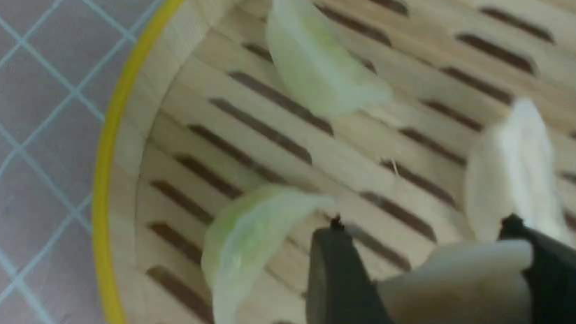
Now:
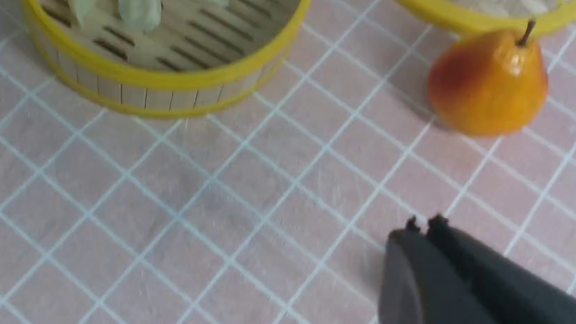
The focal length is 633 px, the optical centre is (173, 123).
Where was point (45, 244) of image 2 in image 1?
out of view
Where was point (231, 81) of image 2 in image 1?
out of view
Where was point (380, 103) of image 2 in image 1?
out of view
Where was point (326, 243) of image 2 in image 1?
out of view
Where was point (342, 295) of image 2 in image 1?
out of view
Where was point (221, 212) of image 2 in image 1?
out of view
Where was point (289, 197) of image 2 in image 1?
out of view
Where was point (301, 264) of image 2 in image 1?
out of view
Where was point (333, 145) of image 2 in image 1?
out of view
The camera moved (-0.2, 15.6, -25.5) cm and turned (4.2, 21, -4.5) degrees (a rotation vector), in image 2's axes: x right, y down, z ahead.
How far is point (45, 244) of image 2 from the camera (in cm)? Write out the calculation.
In image 1: out of view, so can't triangulate
Depth by eye: about 45.1 cm
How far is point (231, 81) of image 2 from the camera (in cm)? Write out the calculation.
In image 1: out of view, so can't triangulate
Depth by eye: about 45.7 cm
